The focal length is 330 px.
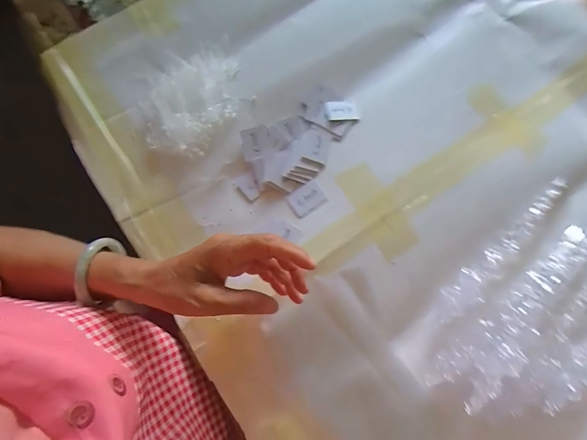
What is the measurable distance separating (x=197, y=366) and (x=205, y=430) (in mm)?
64

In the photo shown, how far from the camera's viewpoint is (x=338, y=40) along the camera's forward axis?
1.474 ft

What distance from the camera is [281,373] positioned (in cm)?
35.7

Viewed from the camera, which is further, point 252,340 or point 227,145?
point 227,145

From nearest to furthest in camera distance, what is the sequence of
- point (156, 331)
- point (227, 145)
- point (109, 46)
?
point (156, 331)
point (227, 145)
point (109, 46)

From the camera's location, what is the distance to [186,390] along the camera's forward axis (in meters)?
0.353

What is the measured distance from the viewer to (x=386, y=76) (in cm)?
43.8

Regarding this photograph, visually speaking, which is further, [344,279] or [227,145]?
[227,145]

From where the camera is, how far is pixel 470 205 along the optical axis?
1.275 feet

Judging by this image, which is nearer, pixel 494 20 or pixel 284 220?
pixel 284 220

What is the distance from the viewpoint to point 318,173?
40.2 cm

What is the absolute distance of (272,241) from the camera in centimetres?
27.3

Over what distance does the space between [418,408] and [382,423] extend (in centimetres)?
4.0

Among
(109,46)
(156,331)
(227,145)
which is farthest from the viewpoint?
(109,46)

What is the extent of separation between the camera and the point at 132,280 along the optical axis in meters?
0.294

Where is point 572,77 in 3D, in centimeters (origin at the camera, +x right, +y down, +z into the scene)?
(39.2, -20.0, 46.6)

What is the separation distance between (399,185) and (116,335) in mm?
334

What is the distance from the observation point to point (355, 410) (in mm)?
347

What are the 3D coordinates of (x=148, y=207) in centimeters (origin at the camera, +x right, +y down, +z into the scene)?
(-17.7, -1.5, 40.5)

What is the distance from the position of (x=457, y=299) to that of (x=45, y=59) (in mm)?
627

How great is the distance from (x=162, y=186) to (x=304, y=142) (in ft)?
0.605

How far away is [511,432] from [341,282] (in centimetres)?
21.3

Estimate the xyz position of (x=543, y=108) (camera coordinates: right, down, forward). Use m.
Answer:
(0.333, -0.149, 0.442)
